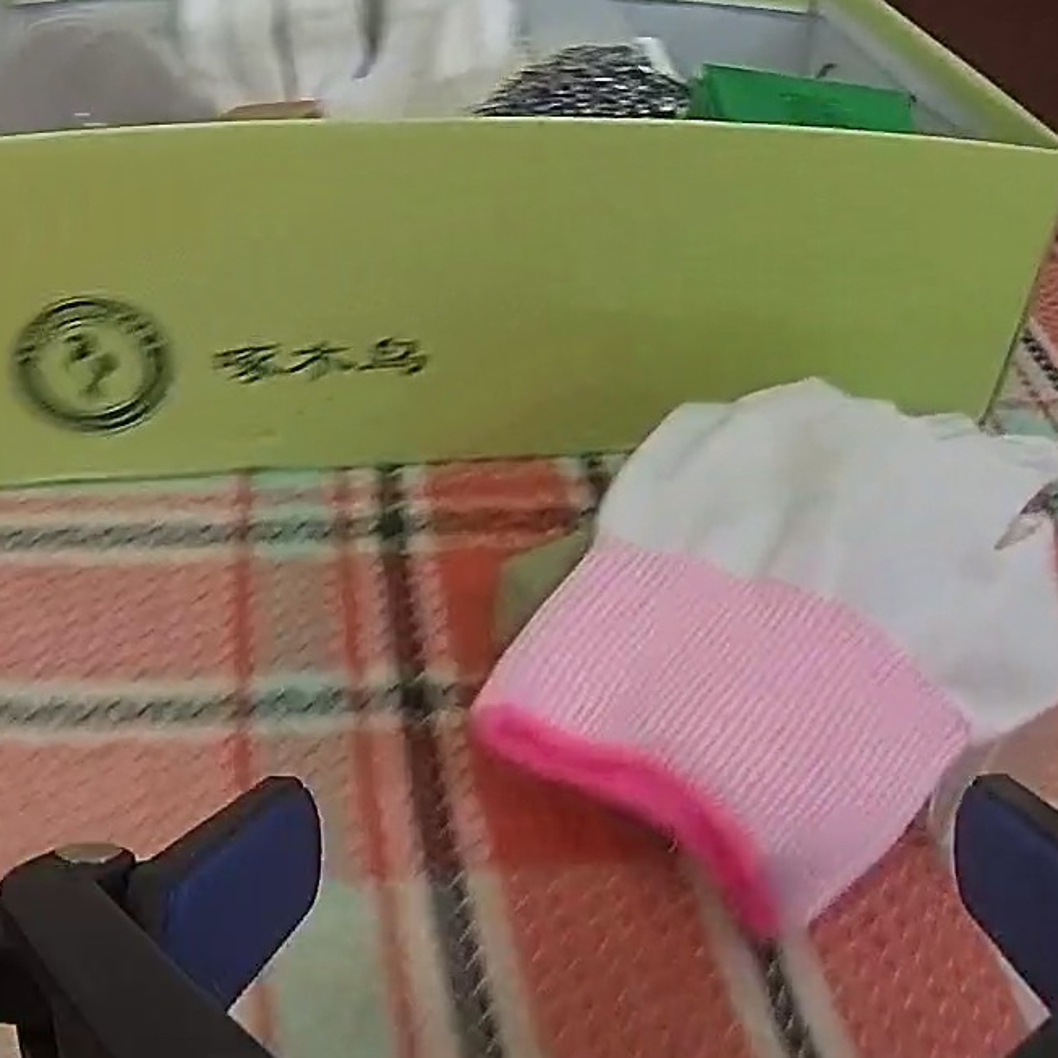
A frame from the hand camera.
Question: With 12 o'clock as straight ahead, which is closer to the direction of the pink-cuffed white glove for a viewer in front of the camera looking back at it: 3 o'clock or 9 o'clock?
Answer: 9 o'clock.

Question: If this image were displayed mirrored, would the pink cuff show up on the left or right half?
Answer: Left.

